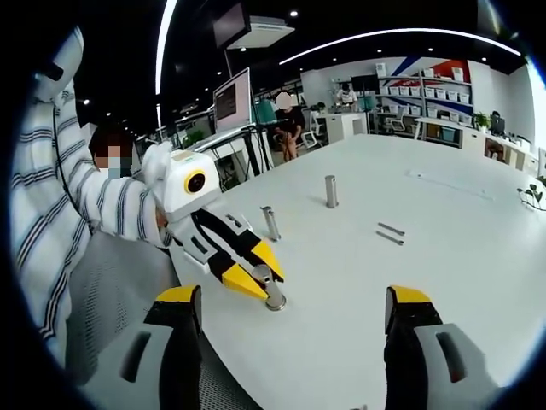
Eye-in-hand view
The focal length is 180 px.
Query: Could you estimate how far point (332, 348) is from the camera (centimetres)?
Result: 14.0
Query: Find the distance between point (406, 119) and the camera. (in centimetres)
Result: 342.1
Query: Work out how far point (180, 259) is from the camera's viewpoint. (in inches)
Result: 12.3
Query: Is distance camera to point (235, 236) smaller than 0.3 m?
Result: Yes
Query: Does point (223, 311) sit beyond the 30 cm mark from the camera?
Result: No
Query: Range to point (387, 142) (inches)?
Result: 30.0
